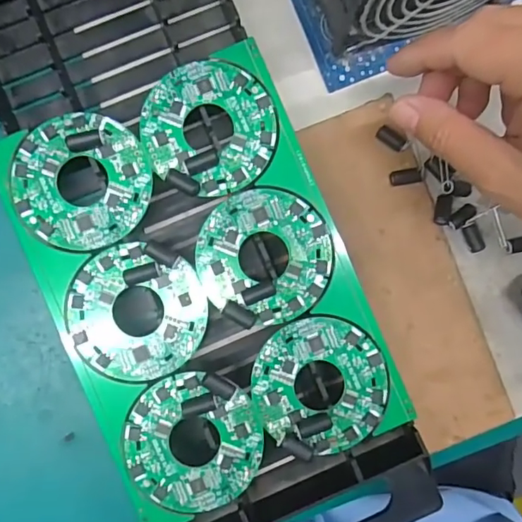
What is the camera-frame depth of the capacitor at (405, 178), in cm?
28.9
